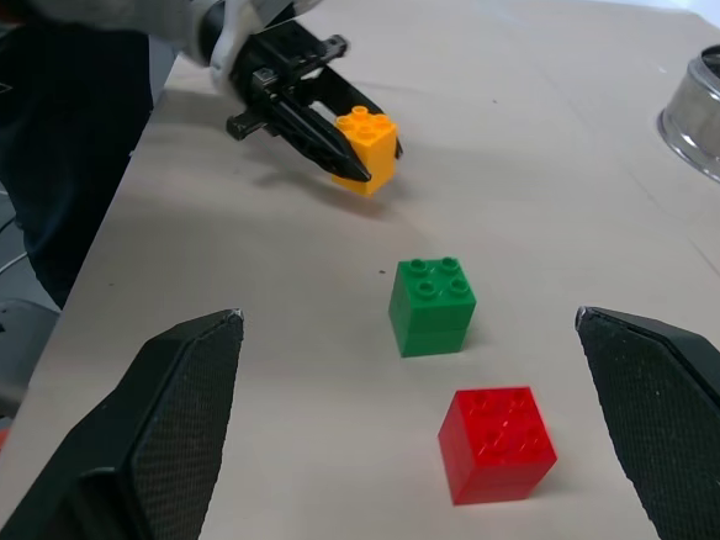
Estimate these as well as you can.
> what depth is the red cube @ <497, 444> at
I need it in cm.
The red cube @ <497, 444> sits about 17.3 centimetres away.
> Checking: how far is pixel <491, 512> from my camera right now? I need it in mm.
The camera is 183 millimetres from pixel <491, 512>.
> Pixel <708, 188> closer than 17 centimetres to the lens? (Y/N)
N
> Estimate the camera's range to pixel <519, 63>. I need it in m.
Its depth is about 0.506 metres.
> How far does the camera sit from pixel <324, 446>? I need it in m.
Close to 0.196 metres.
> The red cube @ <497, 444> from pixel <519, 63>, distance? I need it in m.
roughly 0.450 metres
